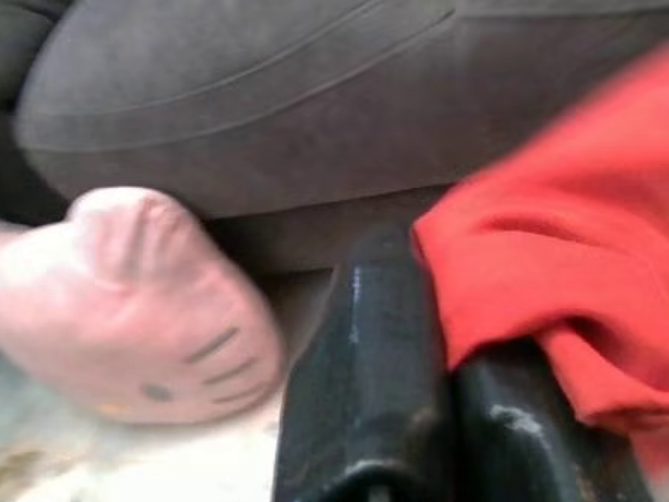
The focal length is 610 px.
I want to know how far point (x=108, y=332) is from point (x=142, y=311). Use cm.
About 5.0 cm.
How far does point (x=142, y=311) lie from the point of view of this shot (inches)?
About 27.1 in.
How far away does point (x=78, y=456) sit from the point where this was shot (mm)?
About 945 mm.
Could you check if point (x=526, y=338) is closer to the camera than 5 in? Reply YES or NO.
YES.
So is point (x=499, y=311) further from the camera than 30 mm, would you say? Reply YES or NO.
YES.
